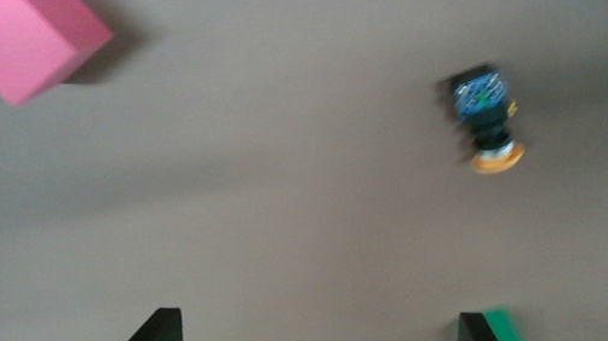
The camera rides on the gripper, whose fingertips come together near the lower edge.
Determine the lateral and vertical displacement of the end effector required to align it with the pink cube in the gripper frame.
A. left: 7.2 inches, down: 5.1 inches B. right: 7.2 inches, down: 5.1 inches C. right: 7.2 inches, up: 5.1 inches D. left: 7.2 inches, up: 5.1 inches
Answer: D.
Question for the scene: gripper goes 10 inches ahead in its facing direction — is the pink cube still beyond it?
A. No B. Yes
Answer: A.
